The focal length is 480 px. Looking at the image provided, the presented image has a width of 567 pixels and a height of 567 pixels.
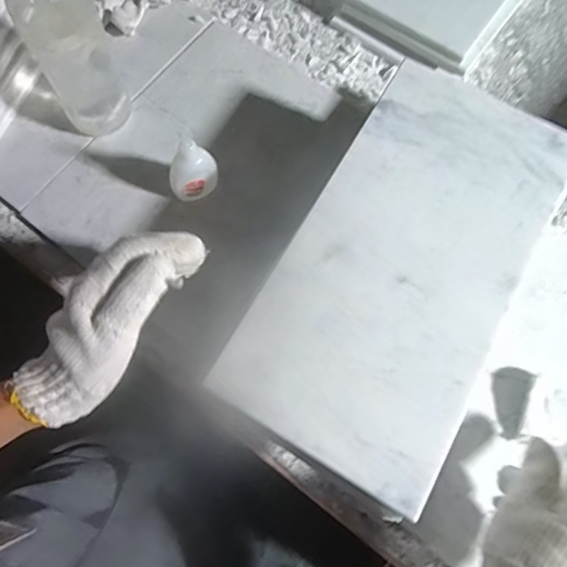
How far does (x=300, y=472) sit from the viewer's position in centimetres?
41.0

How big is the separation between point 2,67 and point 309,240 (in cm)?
36.4

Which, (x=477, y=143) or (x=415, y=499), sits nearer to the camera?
(x=415, y=499)

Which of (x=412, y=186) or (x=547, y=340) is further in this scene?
(x=547, y=340)

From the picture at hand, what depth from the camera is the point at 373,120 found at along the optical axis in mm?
374

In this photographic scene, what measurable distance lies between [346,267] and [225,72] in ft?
0.974

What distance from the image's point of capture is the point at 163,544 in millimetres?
427

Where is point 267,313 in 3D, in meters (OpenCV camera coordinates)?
(-0.011, 0.020, 0.323)

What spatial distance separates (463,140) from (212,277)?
0.777ft

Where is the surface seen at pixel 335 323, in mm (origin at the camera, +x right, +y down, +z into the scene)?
(34, 26, 326)

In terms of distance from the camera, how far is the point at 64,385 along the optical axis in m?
0.300

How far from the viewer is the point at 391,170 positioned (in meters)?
0.362

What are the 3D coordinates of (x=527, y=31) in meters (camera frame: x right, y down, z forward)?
(0.278, -0.290, 0.565)

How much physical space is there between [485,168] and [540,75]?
26.4 centimetres

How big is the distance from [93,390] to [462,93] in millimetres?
354

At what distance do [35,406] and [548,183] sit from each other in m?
0.393

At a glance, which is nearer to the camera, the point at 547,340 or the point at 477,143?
the point at 477,143

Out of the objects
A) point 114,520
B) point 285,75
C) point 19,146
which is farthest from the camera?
point 285,75

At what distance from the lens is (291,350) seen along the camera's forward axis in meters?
0.320

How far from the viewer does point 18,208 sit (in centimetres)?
45.2

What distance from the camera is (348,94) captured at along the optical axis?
51.6cm

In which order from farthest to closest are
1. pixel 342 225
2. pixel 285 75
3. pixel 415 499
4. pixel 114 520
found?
pixel 285 75, pixel 114 520, pixel 342 225, pixel 415 499

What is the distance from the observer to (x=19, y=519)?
384 mm
